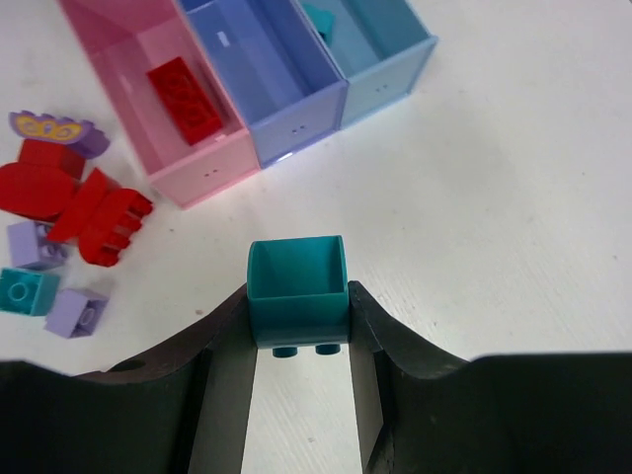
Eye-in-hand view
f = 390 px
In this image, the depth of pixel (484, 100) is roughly fourteen inches.
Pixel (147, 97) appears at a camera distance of thirteen inches.
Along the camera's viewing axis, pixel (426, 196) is thirteen inches out.
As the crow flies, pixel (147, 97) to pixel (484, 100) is twelve inches.
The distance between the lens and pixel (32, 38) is thirteen inches.
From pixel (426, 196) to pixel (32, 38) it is fifteen inches.
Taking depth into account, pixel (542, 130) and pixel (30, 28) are eighteen inches apart.
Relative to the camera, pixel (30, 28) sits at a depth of fourteen inches.
